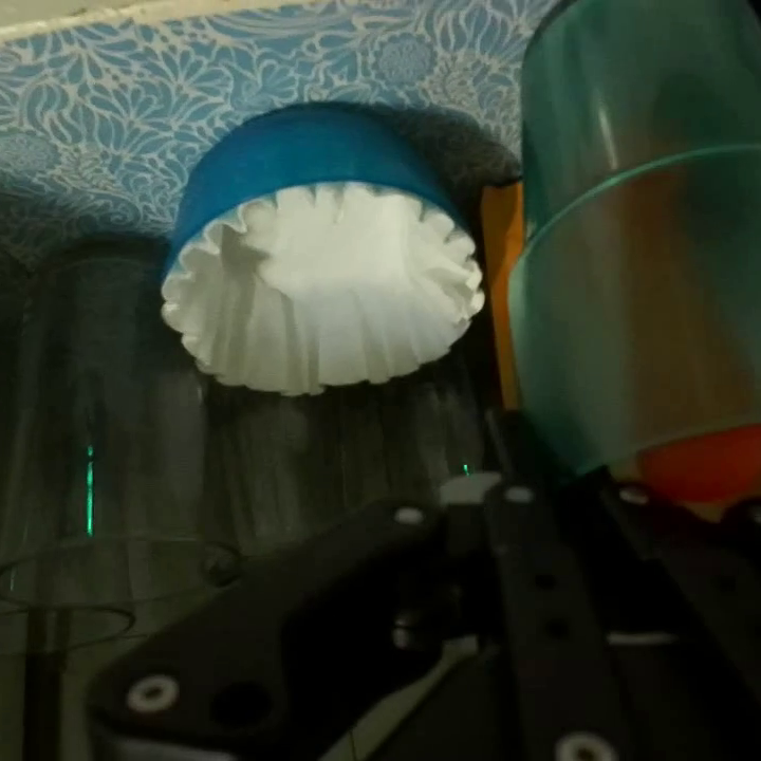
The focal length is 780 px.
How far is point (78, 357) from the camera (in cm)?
29.4
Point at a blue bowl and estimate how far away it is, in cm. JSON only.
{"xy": [314, 144], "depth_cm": 25.6}
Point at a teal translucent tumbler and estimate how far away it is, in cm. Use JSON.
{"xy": [723, 310], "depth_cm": 13.4}
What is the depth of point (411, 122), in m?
0.289
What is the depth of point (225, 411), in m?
0.314
